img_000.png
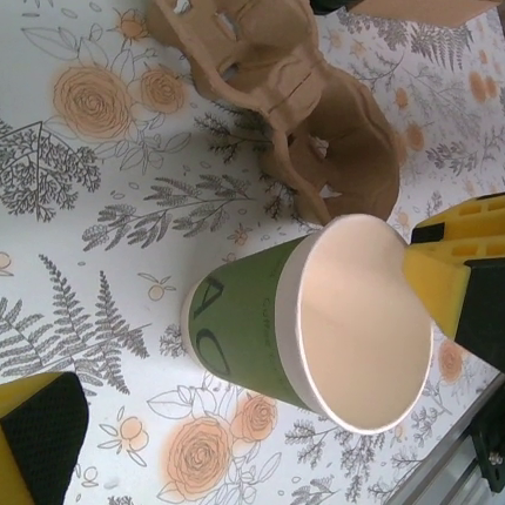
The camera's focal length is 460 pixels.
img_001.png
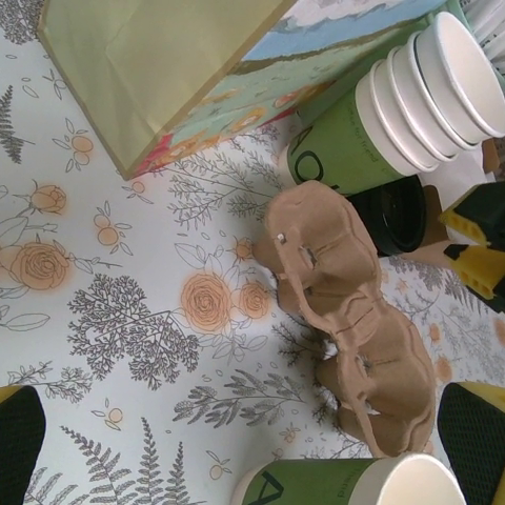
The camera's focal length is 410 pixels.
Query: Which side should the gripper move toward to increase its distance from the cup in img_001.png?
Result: left
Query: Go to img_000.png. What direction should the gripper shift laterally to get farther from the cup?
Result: left
